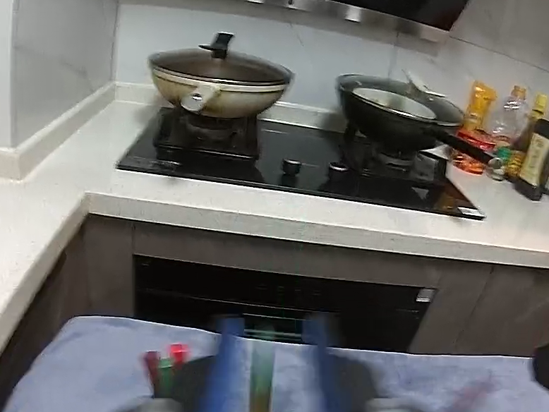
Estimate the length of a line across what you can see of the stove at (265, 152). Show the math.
True size ≈ 71.2 cm
Edges: (140, 135), (446, 178)
Size in pixels = √((446 − 140)² + (178 − 135)²) = 309 px
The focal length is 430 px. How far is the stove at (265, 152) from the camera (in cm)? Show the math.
Depth = focal length × true size / size in pixels = 430 × 71.2 / 309 = 99.1 cm
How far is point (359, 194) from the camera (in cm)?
85.6
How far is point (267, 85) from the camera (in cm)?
86.8
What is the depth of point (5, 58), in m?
0.579
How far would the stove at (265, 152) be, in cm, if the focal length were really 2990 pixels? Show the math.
Depth = focal length × true size / size in pixels = 2990 × 71.2 / 309 = 689.0 cm
